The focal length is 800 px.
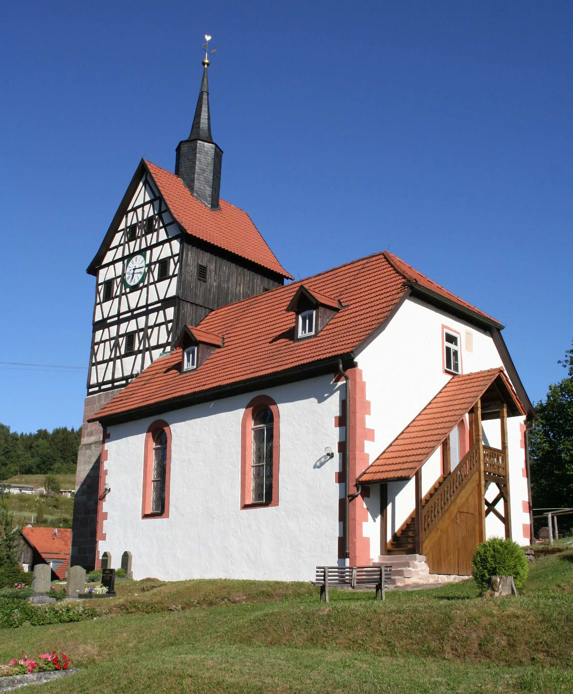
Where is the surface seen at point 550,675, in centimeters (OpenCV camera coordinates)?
(292, 364, 884)

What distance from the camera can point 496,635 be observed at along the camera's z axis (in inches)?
403

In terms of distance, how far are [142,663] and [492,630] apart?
467 centimetres

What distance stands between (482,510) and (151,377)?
12.1 metres

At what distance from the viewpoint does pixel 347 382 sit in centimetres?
1819

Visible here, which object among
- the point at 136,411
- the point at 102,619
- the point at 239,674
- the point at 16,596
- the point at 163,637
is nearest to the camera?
the point at 239,674

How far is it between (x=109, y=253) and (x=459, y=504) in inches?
746

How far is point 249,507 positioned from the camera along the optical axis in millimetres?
20016

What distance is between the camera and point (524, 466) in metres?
23.8

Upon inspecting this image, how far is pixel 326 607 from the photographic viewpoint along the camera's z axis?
12602 millimetres

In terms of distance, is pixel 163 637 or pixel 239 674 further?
pixel 163 637

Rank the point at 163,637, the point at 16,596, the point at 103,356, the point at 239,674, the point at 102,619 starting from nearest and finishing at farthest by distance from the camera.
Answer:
the point at 239,674 → the point at 163,637 → the point at 102,619 → the point at 16,596 → the point at 103,356

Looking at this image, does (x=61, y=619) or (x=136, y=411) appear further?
(x=136, y=411)

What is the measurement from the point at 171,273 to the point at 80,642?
57.5 ft

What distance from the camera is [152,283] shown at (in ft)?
96.4

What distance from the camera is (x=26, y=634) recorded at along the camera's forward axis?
1446 cm

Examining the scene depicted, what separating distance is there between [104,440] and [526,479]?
43.4 ft

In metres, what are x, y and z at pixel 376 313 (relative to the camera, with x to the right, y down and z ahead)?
(2.19, -0.81, 19.42)

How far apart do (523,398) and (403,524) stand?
8.07m

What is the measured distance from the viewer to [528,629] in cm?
1016

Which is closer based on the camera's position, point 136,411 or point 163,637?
point 163,637

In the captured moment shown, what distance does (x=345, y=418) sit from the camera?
18.0 meters

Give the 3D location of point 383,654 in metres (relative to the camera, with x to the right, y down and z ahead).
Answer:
(1.29, 4.08, 10.62)
